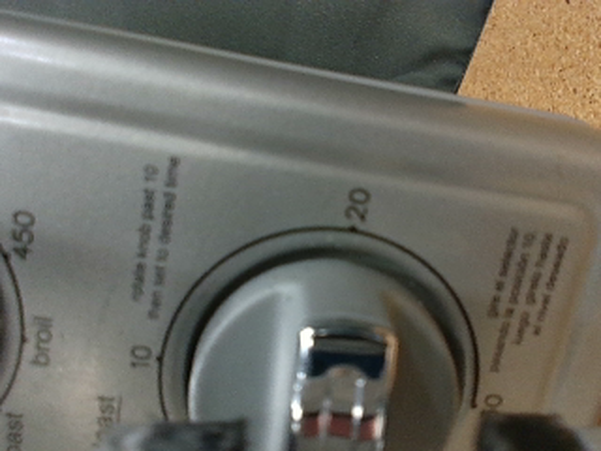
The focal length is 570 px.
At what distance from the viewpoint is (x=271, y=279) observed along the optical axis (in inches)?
2.88

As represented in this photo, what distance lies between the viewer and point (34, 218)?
0.235 feet

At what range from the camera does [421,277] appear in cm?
7.6

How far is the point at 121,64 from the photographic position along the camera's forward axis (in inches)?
2.70

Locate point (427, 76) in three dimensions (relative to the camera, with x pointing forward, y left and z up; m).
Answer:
(0.344, -0.070, 0.089)

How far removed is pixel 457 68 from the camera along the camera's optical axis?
34.2 cm

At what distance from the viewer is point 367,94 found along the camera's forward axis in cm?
7.3

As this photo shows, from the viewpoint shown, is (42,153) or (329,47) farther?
(329,47)

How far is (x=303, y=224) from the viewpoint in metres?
0.073

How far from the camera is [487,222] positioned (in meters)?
0.075

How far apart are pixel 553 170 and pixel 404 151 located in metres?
0.020

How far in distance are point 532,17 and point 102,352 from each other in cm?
25.3

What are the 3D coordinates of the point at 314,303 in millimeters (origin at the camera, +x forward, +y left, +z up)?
(69, -1, -9)

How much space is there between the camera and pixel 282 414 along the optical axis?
0.222ft

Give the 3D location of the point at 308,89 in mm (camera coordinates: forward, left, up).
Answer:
(71, 0, 17)

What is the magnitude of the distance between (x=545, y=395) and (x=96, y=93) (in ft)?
0.238

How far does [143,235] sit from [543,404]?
61mm

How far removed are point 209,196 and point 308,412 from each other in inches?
1.12

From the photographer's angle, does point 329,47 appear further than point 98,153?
Yes

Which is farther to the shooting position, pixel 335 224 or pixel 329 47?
pixel 329 47
